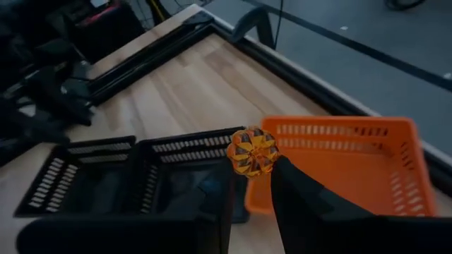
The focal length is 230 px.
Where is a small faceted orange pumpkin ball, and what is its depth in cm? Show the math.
Location: (252, 153)
Edge pixels: (229, 158), (276, 145)
Size in the image = √((276 - 229)² + (158 - 145)²) = 49 px
Physical size ≈ 2.2 cm
Depth = focal length × physical size / size in the image = 230 × 2.2 / 49 = 10.3 cm
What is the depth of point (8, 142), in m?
0.447
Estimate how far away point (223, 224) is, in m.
0.075
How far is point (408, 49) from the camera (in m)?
1.439
